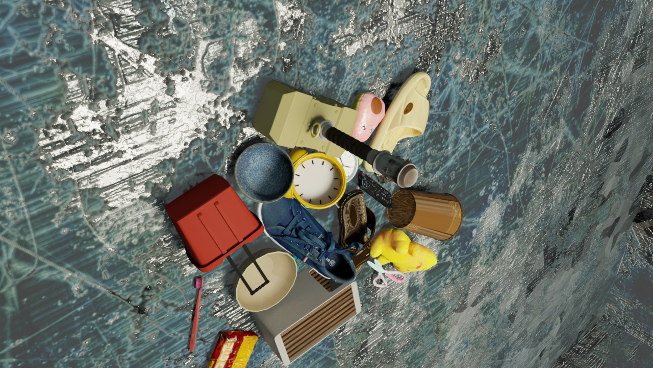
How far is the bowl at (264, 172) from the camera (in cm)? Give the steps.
Edge pixels: (264, 142), (264, 203)
True span across the view ≈ 11.7 cm
Span in pixels = 203 − 142 = 61 px
Focal length ≈ 470 px
Depth = focal length × true span ÷ span in pixels = 470 × 11.7 ÷ 61 = 90.1 cm
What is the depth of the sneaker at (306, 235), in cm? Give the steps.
Edge pixels: (263, 203), (347, 282)
True span across the view ≈ 24.8 cm
Span in pixels = √((347 − 263)² + (282 − 203)²) = 115 px
Depth = focal length × true span ÷ span in pixels = 470 × 24.8 ÷ 115 = 101.4 cm
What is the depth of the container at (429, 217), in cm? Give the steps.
Edge pixels: (391, 199), (462, 221)
True span across the view ≈ 19.6 cm
Span in pixels = √((462 − 391)² + (221 − 199)²) = 74 px
Depth = focal length × true span ÷ span in pixels = 470 × 19.6 ÷ 74 = 124.5 cm
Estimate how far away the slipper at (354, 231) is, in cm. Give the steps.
Edge pixels: (355, 190), (358, 273)
True span across the view ≈ 20.5 cm
Span in pixels = √((358 − 355)² + (273 − 190)²) = 83 px
Depth = focal length × true span ÷ span in pixels = 470 × 20.5 ÷ 83 = 116.1 cm
